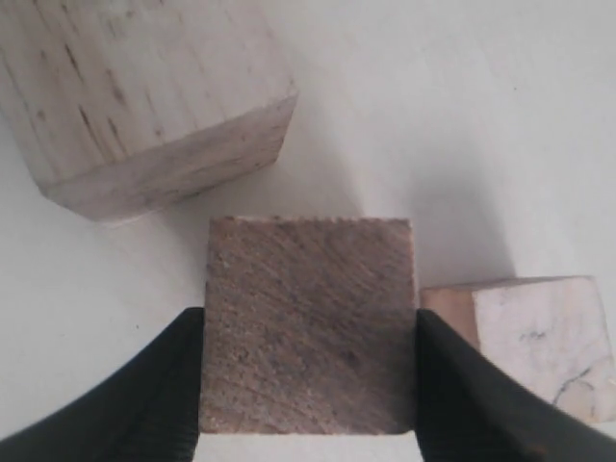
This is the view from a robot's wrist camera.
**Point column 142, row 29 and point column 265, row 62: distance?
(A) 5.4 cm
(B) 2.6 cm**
(B) 2.6 cm

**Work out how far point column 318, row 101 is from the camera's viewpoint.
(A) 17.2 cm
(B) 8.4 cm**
(A) 17.2 cm

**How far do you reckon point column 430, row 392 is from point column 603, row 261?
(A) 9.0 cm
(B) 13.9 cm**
(B) 13.9 cm

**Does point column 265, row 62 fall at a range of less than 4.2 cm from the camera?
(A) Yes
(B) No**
(B) No

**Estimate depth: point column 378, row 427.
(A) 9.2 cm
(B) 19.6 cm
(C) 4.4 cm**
(A) 9.2 cm

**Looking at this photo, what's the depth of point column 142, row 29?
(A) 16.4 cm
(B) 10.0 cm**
(B) 10.0 cm

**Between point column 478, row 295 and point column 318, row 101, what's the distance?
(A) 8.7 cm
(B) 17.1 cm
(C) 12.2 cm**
(A) 8.7 cm

